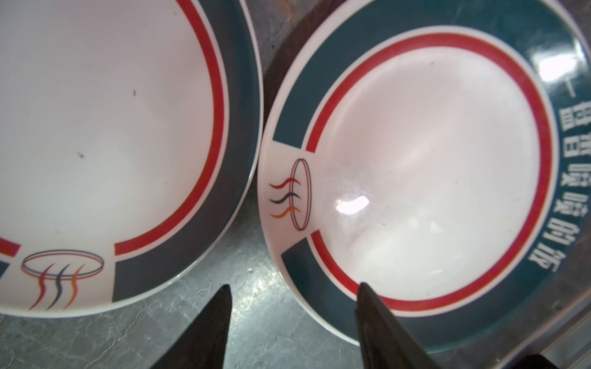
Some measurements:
In this picture, the HAO SHI plate near (425, 163) is left of the gripper or right? Right.
How far off is the HAO SHI plate near (425, 163) from whoever took this picture? Use centimetres. 11.7 centimeters.
up or down, tool frame, gripper line to the HAO SHI plate near (425, 163), how far
Use centimetres. 4.2 centimeters up.
